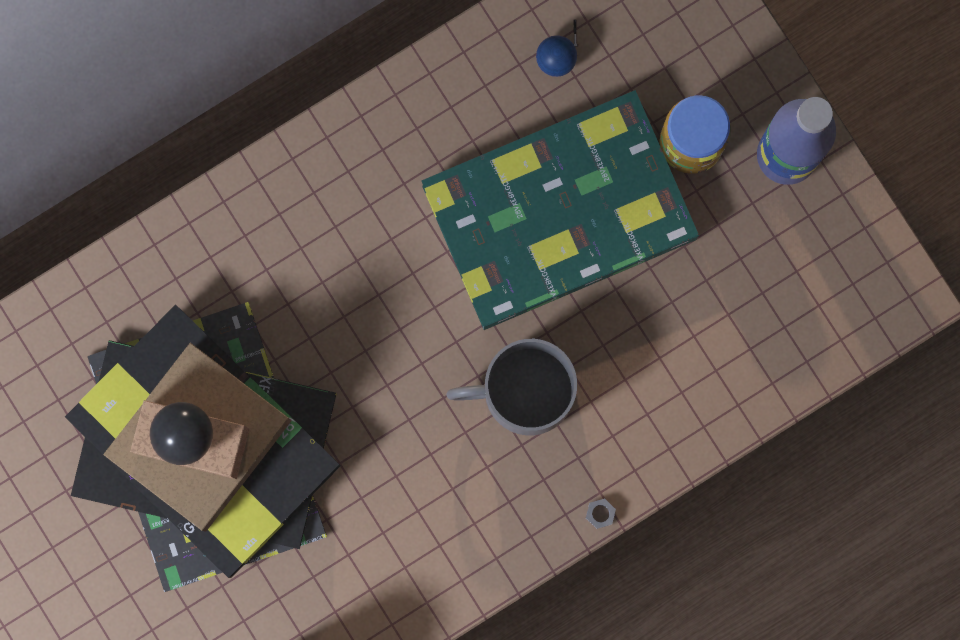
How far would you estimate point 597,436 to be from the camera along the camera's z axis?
104.98 inches

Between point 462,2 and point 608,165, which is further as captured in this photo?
point 462,2

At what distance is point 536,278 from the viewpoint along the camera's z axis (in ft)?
8.679

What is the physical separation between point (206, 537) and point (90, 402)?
0.553 feet

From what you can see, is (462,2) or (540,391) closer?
(540,391)

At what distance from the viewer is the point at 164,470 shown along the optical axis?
8.424ft

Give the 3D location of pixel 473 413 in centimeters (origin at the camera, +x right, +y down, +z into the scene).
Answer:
(-0.6, 9.0, 266.9)

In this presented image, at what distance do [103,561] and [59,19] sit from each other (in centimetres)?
52.5

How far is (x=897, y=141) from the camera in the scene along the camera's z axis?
11.247 feet

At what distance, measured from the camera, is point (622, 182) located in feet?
8.708

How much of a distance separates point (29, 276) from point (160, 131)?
24.3cm

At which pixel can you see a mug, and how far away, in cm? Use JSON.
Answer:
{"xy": [526, 387], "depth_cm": 266.7}

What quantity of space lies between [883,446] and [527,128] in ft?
2.937

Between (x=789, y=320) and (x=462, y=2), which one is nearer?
(x=789, y=320)

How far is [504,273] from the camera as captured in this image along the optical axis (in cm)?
264.6

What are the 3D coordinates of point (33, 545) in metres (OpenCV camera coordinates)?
(-0.428, 0.216, 2.658)

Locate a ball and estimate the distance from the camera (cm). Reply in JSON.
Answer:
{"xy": [556, 56], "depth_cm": 266.3}

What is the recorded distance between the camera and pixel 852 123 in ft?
11.255

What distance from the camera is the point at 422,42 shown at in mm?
2704
